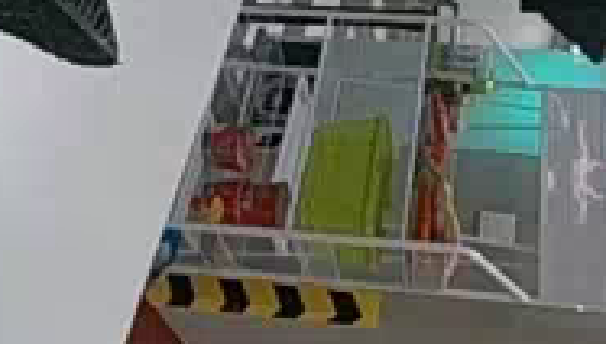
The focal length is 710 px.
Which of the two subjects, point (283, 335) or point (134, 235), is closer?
point (134, 235)

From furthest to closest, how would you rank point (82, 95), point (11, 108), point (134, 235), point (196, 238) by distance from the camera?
point (196, 238)
point (134, 235)
point (82, 95)
point (11, 108)

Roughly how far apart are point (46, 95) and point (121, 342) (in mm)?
206

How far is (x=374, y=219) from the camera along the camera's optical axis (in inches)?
67.95

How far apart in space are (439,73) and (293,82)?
0.82 m

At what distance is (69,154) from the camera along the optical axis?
0.48 meters

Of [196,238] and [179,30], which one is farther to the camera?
[196,238]

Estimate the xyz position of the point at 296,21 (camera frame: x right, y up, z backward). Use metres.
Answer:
(-0.011, 0.435, -2.101)

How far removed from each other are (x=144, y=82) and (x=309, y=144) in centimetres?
126.8

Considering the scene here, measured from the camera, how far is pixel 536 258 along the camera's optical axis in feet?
7.47

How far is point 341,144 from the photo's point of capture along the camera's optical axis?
1.80 m

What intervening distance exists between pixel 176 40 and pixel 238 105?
79.12 inches

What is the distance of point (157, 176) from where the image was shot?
0.60m

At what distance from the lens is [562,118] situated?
2.01m

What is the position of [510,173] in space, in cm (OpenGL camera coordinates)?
(74.5, -0.6, -245.7)

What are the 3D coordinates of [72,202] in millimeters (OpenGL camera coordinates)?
(-148, -21, -481)

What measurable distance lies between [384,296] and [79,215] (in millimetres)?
1860

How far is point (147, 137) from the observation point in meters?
0.58

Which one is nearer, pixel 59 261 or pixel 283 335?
pixel 59 261

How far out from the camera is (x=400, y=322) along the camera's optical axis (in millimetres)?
2327

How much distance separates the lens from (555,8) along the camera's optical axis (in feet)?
6.97

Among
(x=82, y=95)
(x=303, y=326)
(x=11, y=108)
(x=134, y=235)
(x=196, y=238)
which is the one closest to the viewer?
(x=11, y=108)

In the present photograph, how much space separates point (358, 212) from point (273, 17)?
2.355 feet
